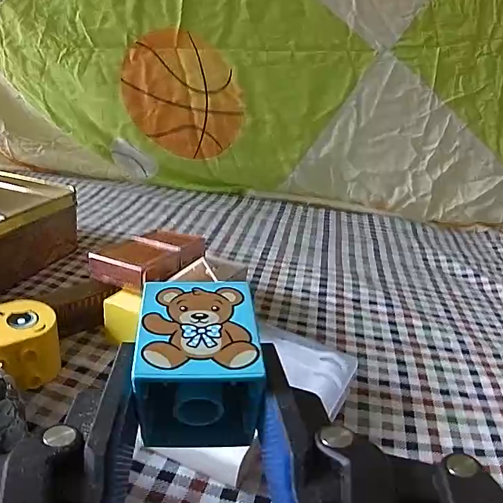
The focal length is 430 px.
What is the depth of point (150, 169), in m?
0.55
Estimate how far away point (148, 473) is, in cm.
15.7
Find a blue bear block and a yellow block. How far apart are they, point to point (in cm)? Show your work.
Blue bear block: pixel (198, 369), depth ≈ 9.4 cm
Yellow block: pixel (121, 307), depth ≈ 22.8 cm
Offset in the image plane ≈ 4.1 cm
Depth offset = 22.8 − 9.4 = 13.4 cm
Total distance = √(offset in the image plane² + depth offset²) = √(4.1² + 13.4²) = 14.0 cm
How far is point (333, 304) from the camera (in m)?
0.30
